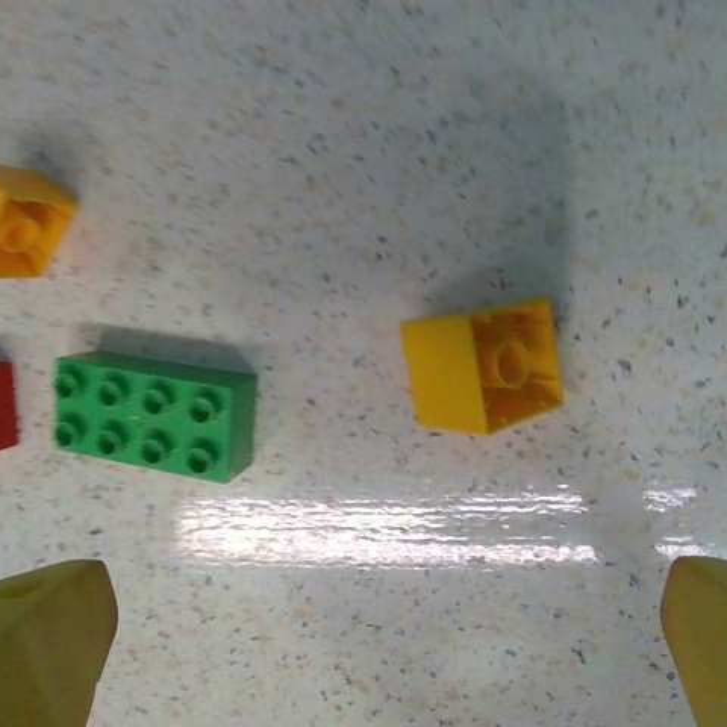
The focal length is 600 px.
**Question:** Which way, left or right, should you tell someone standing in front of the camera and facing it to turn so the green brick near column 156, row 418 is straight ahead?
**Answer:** right

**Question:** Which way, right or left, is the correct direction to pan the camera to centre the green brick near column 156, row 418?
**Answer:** left

